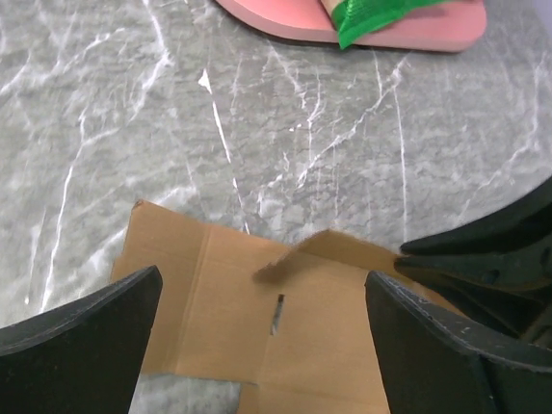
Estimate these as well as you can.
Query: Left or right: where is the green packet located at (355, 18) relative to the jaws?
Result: right
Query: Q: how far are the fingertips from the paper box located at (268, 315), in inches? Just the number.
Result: 5.2
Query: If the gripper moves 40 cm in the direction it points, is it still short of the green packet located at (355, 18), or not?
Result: no
